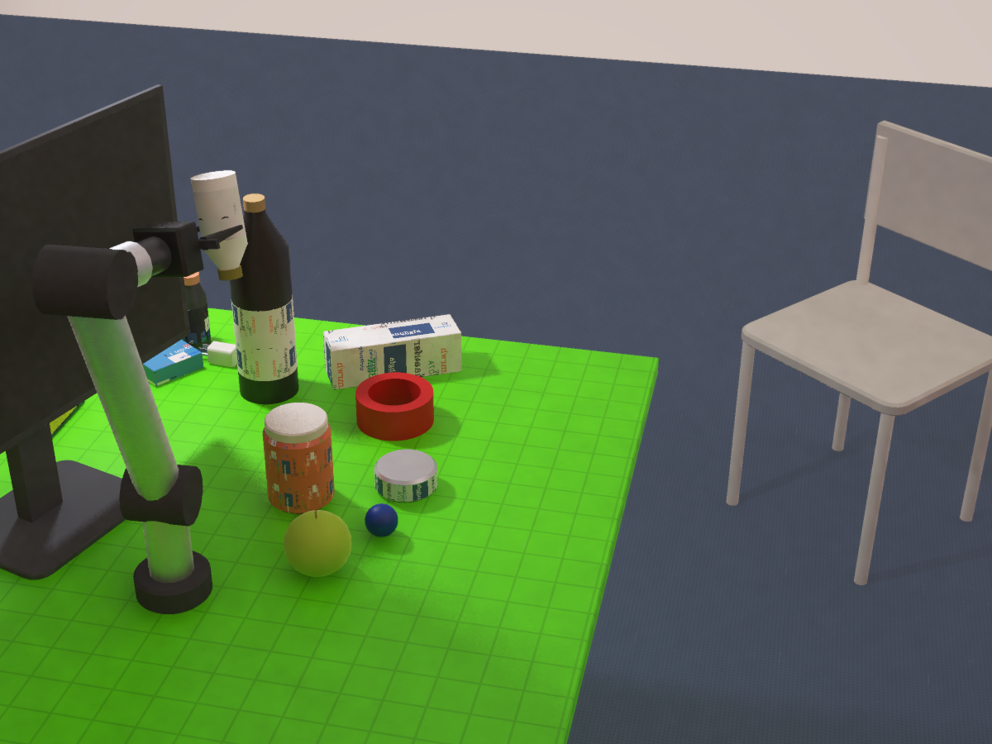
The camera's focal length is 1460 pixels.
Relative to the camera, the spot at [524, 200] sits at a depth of 4.98 m.
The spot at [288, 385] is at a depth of 2.16 m.
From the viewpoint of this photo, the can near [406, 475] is 1.93 m away.
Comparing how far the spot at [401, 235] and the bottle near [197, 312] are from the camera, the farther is the spot at [401, 235].
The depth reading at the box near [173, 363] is 2.20 m.
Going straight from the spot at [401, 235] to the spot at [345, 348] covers 2.59 m.
